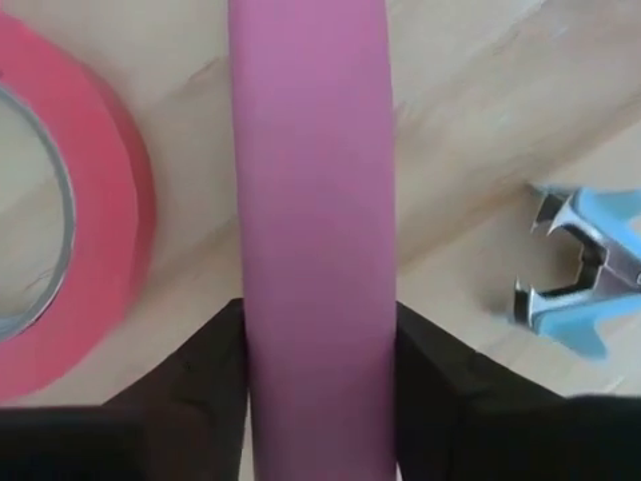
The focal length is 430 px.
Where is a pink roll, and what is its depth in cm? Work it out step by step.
Position in the image: (310, 201)
Edges: (241, 243), (394, 237)
Apparent size = √((394 - 241)² + (243 - 237)²) = 153 px
Real size ≈ 2.9 cm
Depth = focal length × real size / apparent size = 430 × 2.9 / 153 = 8.2 cm
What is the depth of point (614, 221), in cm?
12.9
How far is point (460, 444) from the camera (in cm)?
6.4
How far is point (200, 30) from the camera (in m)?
0.139
